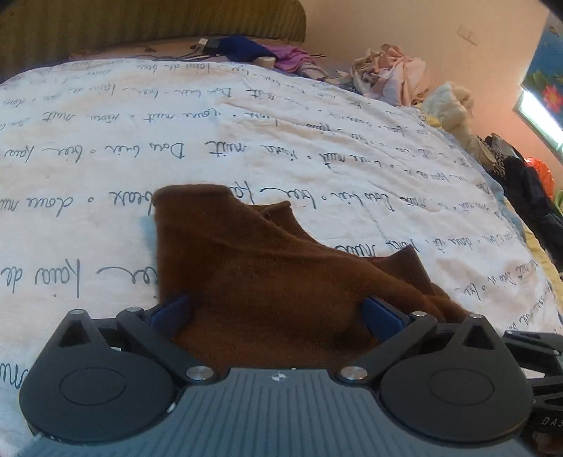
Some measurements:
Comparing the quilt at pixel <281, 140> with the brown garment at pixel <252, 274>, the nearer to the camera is the brown garment.
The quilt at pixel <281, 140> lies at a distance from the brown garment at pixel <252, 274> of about 20.1 cm.
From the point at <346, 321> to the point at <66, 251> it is 18.0 cm.
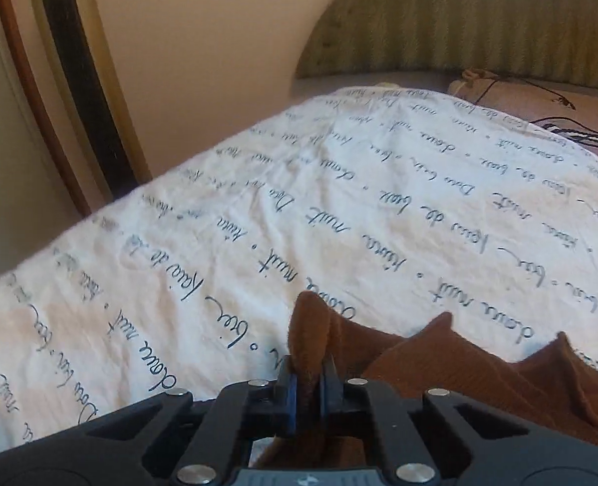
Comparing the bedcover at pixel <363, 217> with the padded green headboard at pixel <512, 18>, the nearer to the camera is the bedcover.
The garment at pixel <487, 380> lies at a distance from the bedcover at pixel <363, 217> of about 19.2 cm.
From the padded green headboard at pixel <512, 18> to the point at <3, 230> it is 138.4 cm.
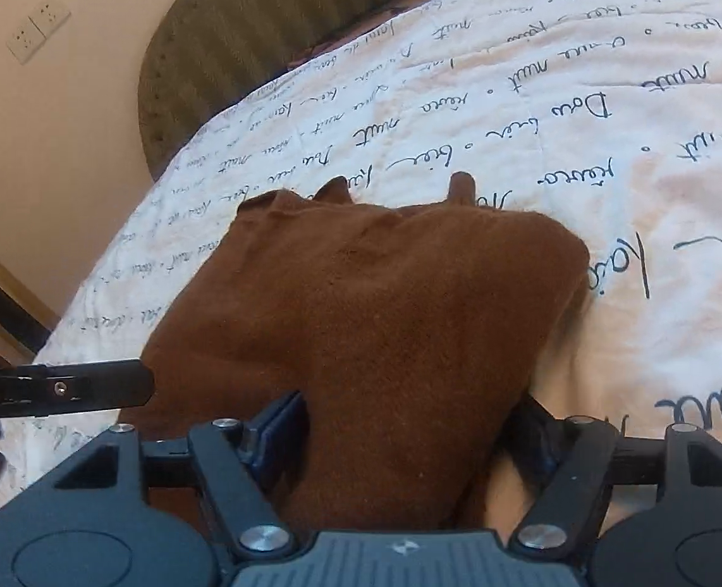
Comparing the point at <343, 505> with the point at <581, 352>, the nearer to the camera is the point at <343, 505>.
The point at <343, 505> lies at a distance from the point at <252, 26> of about 111.4 cm.
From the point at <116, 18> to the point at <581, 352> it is 117.9 cm.
